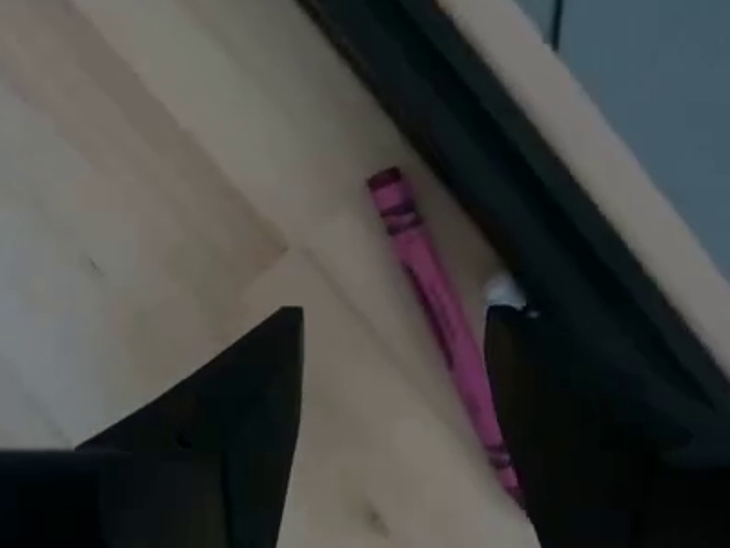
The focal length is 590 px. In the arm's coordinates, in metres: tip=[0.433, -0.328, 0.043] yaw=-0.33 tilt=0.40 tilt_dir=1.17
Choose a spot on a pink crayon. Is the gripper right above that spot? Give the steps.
Pink crayon: pixel (432, 299)
Spot straight below the gripper: (382, 309)
Gap right in the image: about 0.012 m
Gap up in the image: about 0.003 m
Image right, in the arm's axes = (cos(yaw), sin(yaw)) = (cos(-0.33), sin(-0.33)) = (0.946, -0.324)
Image up, in the arm's axes = (-sin(yaw), cos(yaw)) = (0.324, 0.946)
Move = gap right * image right + gap up * image up = 0.012 * (0.946, -0.324) + 0.003 * (0.324, 0.946) = (0.012, -0.001) m
Goal = tip + move = (0.433, -0.328) + (0.012, -0.001) = (0.445, -0.329) m
Distance to move = sqrt(0.012^2 + (-0.001)^2) = 0.012 m
Lined up (within 0.02 m)? 0.012 < 0.02, so yes
